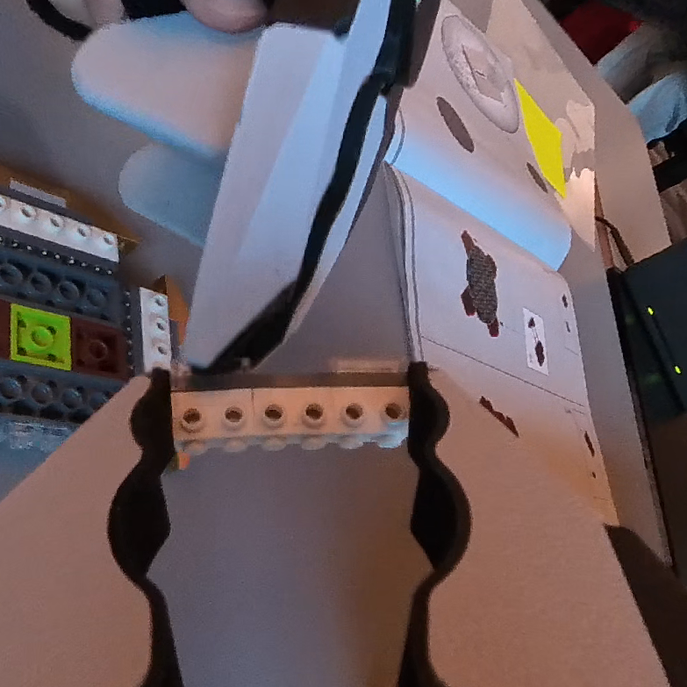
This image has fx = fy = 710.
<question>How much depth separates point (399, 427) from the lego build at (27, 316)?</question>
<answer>about 41 millimeters</answer>
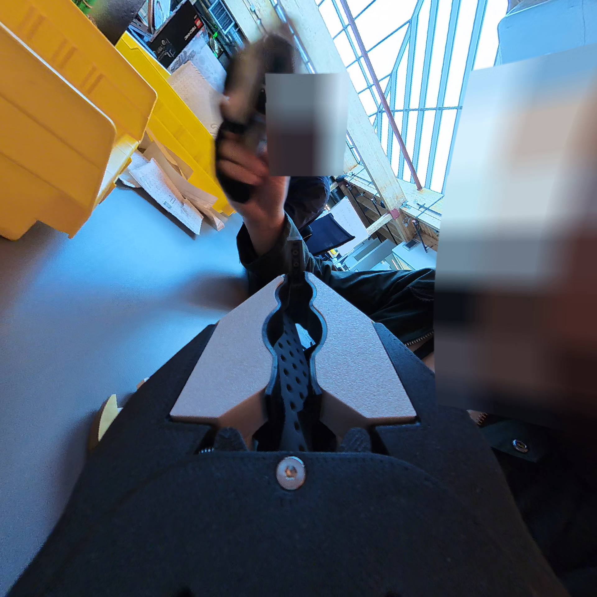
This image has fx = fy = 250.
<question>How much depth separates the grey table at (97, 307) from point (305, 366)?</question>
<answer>about 182 millimeters</answer>
